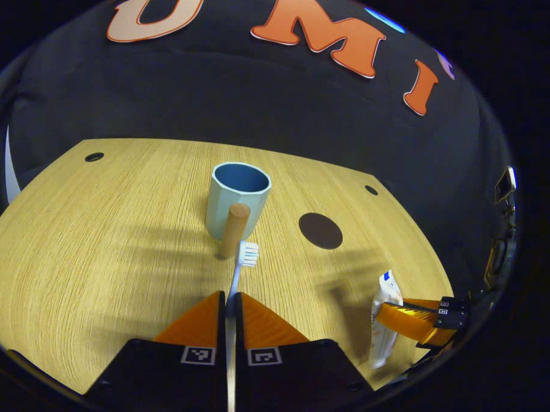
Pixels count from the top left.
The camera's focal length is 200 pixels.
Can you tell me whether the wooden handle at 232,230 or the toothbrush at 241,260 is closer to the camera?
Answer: The toothbrush
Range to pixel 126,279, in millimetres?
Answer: 165 mm
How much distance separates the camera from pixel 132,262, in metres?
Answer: 0.19 m
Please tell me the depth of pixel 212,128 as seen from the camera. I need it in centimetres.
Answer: 51 cm
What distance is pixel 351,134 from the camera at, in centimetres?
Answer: 58 cm
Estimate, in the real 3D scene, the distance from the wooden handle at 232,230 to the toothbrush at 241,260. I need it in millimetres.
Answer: 80 mm
